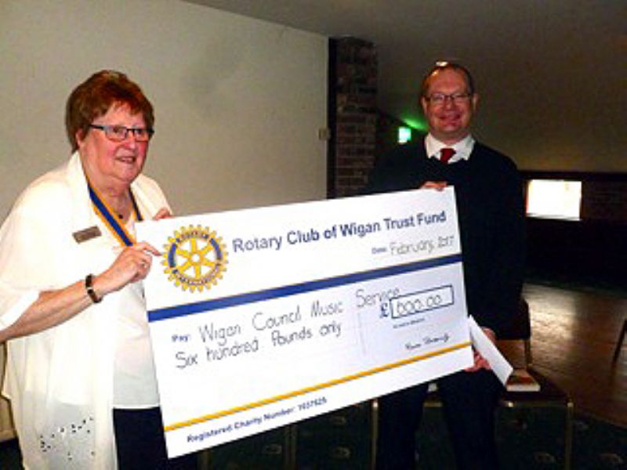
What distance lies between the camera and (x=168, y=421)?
133 cm

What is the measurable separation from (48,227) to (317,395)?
88 centimetres

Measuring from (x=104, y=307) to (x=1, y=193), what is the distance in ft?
6.58

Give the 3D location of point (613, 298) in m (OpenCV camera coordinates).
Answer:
(3.71, 0.79, 6.39)

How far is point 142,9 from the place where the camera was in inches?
135

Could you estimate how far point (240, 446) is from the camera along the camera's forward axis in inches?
114

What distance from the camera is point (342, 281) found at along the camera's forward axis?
5.27 feet

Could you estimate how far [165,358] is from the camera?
133 cm

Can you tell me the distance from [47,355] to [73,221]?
357 millimetres

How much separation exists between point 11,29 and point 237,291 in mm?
2384

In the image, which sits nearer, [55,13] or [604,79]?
[55,13]

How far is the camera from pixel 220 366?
4.62ft

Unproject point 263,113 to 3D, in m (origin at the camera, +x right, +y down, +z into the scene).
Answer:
(-0.42, -1.02, 4.34)

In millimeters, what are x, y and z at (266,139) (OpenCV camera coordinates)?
(-404, -818, 4398)

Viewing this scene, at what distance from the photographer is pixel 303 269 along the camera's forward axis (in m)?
1.55

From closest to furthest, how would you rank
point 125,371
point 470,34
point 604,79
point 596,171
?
1. point 125,371
2. point 470,34
3. point 604,79
4. point 596,171

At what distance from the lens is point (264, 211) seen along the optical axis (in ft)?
4.92

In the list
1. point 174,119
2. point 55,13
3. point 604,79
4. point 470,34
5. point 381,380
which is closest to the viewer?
point 381,380

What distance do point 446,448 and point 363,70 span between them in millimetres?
3548

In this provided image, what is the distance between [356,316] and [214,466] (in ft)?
5.14

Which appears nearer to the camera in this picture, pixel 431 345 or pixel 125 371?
pixel 125 371

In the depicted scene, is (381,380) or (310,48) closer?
(381,380)

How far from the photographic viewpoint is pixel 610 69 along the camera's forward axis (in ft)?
18.1
